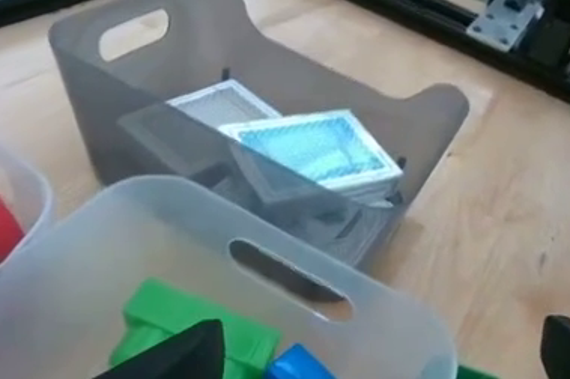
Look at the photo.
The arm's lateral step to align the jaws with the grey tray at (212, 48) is 4 inches left.
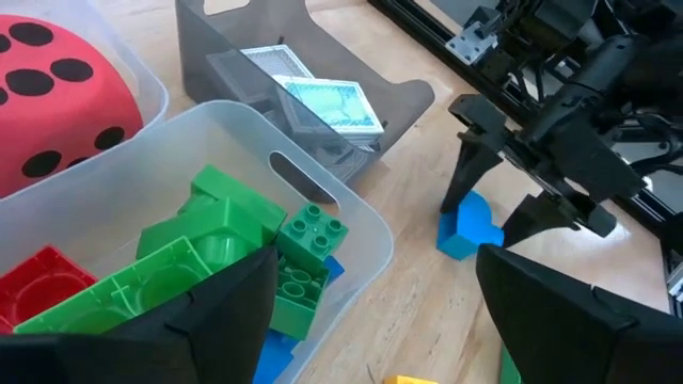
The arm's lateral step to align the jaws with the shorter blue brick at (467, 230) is 4 inches right.
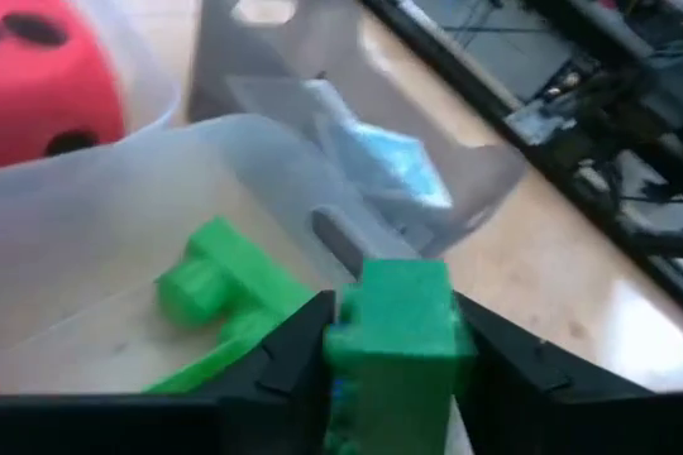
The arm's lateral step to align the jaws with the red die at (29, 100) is 4 inches left.
